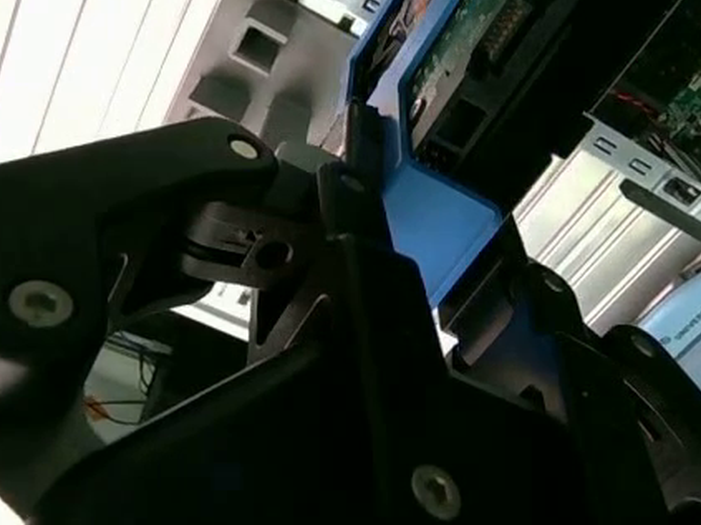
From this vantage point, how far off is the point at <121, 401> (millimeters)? Around 1615 mm.
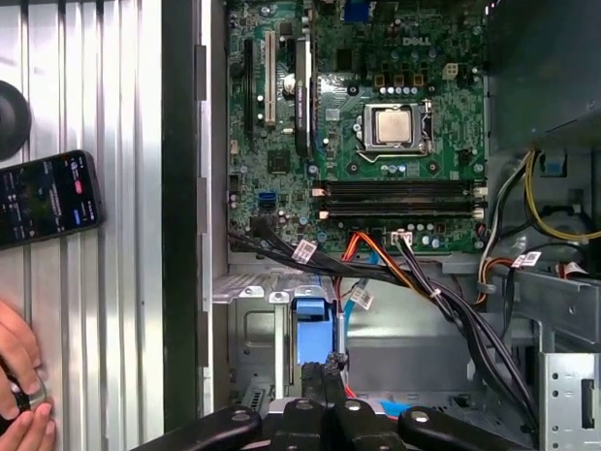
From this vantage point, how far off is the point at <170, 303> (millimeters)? Around 210 mm.
